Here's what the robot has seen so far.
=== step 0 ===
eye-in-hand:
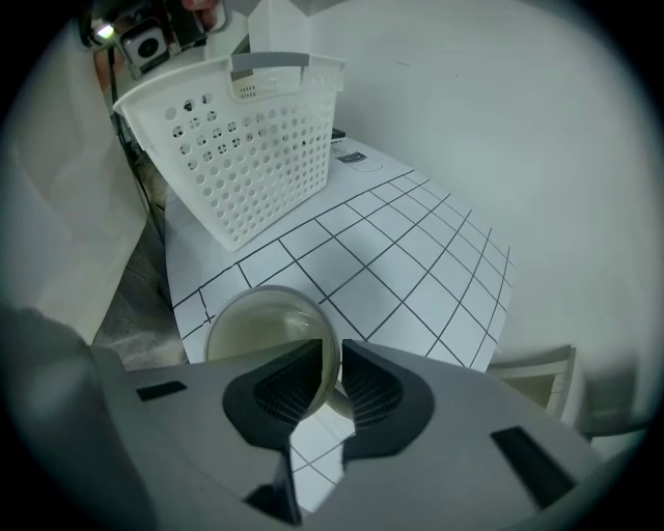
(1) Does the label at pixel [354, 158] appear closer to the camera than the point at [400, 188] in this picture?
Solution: No.
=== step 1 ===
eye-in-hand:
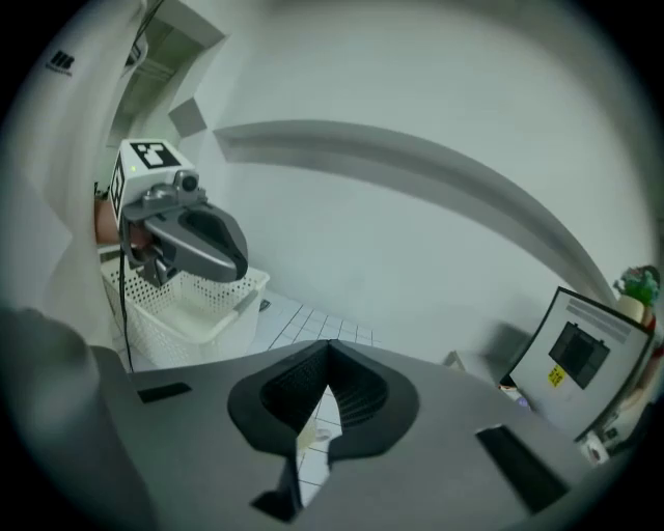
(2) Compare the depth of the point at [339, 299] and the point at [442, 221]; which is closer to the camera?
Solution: The point at [442, 221].
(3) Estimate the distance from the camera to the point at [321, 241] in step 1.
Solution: 717 mm.
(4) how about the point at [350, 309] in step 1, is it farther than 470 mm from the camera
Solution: Yes.
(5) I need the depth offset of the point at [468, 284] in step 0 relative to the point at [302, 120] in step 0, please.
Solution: 55 mm.
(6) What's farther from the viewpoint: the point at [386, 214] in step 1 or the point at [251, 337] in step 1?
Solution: The point at [386, 214] in step 1.
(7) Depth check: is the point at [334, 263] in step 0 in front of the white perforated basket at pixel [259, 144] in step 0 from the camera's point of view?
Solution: No.
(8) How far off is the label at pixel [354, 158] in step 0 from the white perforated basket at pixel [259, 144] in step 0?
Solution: 324 mm.
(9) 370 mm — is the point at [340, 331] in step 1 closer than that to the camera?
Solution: No.
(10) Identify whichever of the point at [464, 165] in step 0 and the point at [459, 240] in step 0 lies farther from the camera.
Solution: The point at [464, 165] in step 0.
